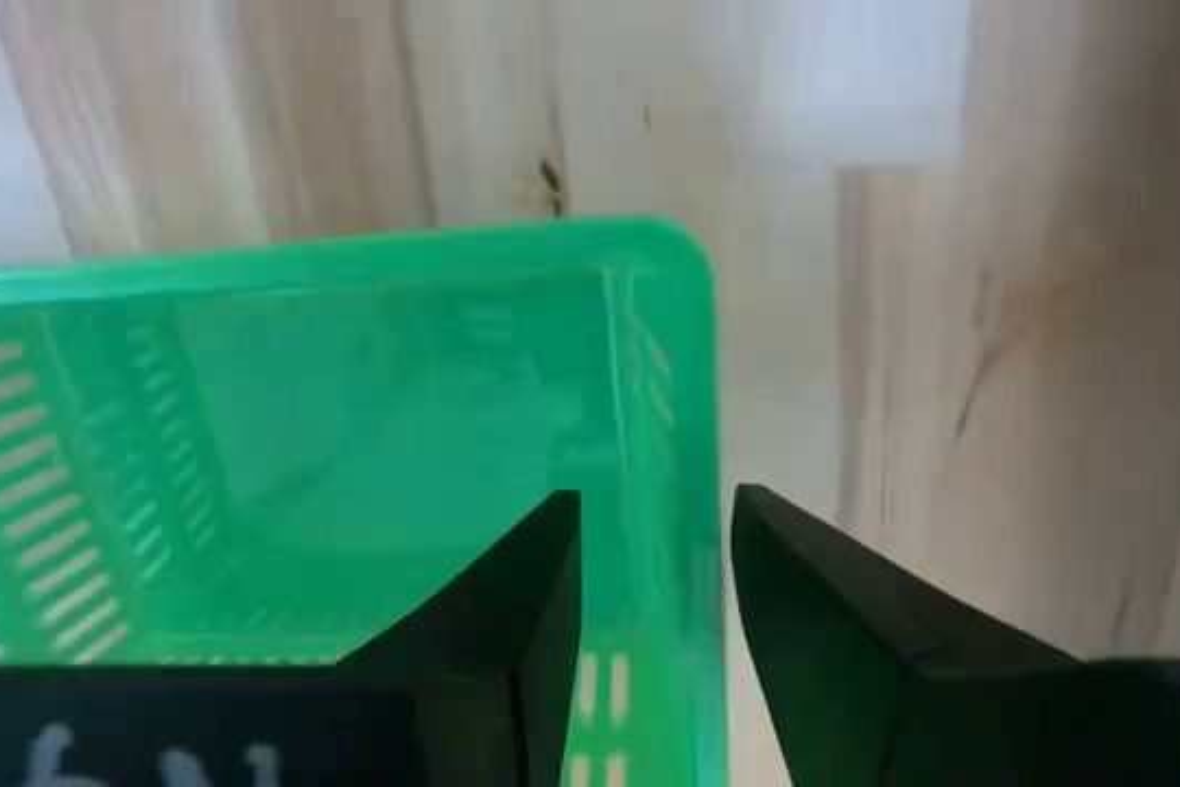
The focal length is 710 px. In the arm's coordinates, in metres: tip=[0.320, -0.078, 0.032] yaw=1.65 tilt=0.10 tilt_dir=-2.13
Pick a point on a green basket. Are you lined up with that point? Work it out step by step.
Green basket: pixel (219, 440)
Going straight down, the gripper lands at: (658, 440)
Error right in the picture ≈ -0.095 m
Error up in the picture ≈ -0.005 m
Picture right, in the arm's axes = (cos(yaw), sin(yaw)) = (cos(1.65), sin(1.65)) = (-0.079, 0.997)
Picture up, in the arm's axes = (-sin(yaw), cos(yaw)) = (-0.997, -0.079)
Move = error right * picture right + error up * picture up = -0.095 * (-0.079, 0.997) + (-0.005) * (-0.997, -0.079) = (0.012, -0.094) m
New position = tip + move = (0.320, -0.078) + (0.012, -0.094) = (0.332, -0.172) m
Length of the move = sqrt(0.012^2 + (-0.094)^2) = 0.095 m
Lined up (within 0.02 m)? 0.095 >= 0.02, so no
